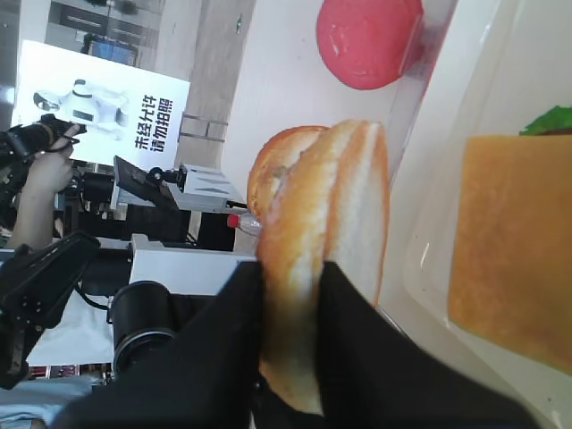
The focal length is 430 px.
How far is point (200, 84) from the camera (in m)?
4.581
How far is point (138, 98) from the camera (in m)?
2.707
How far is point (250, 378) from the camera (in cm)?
9.4
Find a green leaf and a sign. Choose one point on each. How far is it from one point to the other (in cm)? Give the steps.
Green leaf: pixel (557, 118), depth ≈ 20.0 cm
Sign: pixel (130, 107), depth ≈ 270.7 cm
Difference in the image plane ≈ 122.5 cm
Depth difference = 270.7 − 20.0 = 250.7 cm
Straight-line distance = √(difference in the image plane² + depth difference²) = √(122.5² + 250.7²) = 279.0 cm
